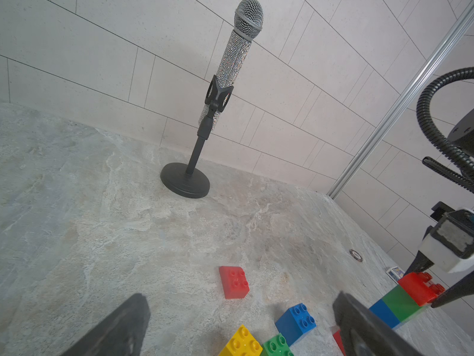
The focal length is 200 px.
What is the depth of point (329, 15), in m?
0.52
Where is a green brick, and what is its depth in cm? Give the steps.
Location: (399, 301)
Edge pixels: (392, 311), (410, 296)
Span in the image = sqrt((410 - 392)^2 + (311 - 296)^2) = 23 px
Real span: about 3.4 cm
Distance from the camera = focal length * real span / span in the image = 200 * 3.4 / 23 = 29.6 cm
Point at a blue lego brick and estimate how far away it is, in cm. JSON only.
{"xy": [295, 323], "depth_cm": 25.4}
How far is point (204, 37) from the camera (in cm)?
45.5
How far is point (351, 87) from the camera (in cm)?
66.0
